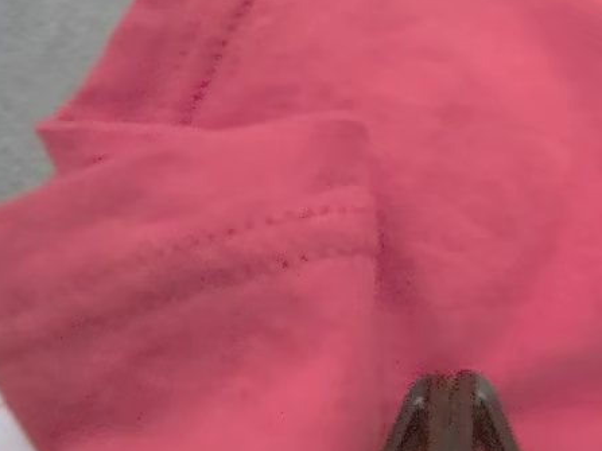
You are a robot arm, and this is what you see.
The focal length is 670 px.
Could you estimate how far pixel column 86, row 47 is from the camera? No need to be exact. 20 centimeters
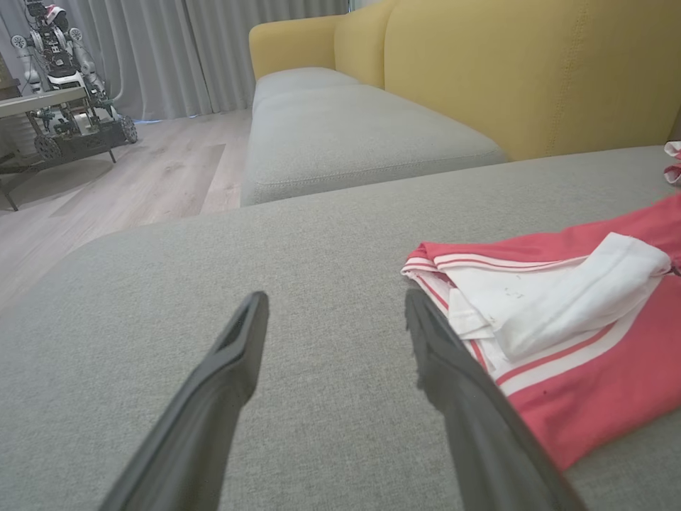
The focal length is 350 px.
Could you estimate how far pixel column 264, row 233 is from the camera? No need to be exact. 38 centimeters
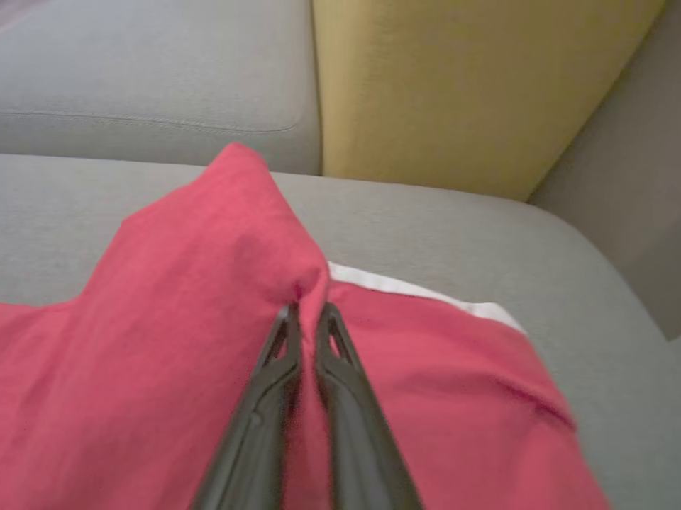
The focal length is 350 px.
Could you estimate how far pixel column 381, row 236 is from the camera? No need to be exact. 29 centimeters
